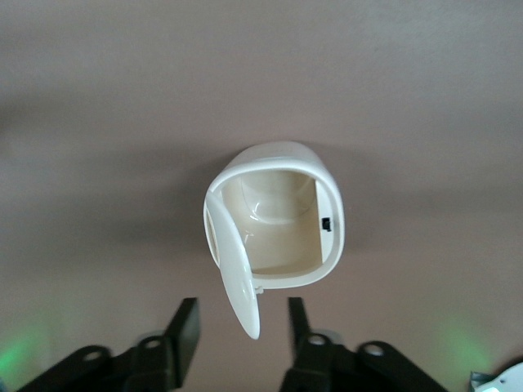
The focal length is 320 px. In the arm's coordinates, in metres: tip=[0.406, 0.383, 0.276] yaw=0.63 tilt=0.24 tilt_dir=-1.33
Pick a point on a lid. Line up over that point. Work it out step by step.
Lid: at (237, 278)
Where the gripper would land: (276, 169)
Offset right in the picture ≈ -0.026 m
Offset up in the picture ≈ -0.059 m
Picture right, in the arm's axes = (cos(yaw), sin(yaw)) = (cos(0.63), sin(0.63)) = (0.808, 0.589)
Picture up, in the arm's axes = (-sin(yaw), cos(yaw)) = (-0.589, 0.808)
Move = offset right × picture right + offset up × picture up = -0.026 × (0.808, 0.589) + (-0.059) × (-0.589, 0.808) = (0.014, -0.063) m
New position = tip + move = (0.406, 0.383) + (0.014, -0.063) = (0.420, 0.320) m
Length of the move = √(0.014² + (-0.063)²) = 0.065 m
Lined up to begin with (within 0.02 m)? 0.065 ≥ 0.02, so no
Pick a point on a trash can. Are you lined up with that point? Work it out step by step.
Trash can: at (331, 237)
Where the gripper would land: (276, 169)
Offset right in the picture ≈ 0.057 m
Offset up in the picture ≈ -0.037 m
Picture right, in the arm's axes = (cos(yaw), sin(yaw)) = (cos(0.63), sin(0.63)) = (0.808, 0.589)
Picture up, in the arm's axes = (-sin(yaw), cos(yaw)) = (-0.589, 0.808)
Move = offset right × picture right + offset up × picture up = 0.057 × (0.808, 0.589) + (-0.037) × (-0.589, 0.808) = (0.068, 0.004) m
New position = tip + move = (0.406, 0.383) + (0.068, 0.004) = (0.474, 0.387) m
Length of the move = √(0.068² + 0.004²) = 0.068 m
Lined up (within 0.02 m)? 0.068 ≥ 0.02, so no
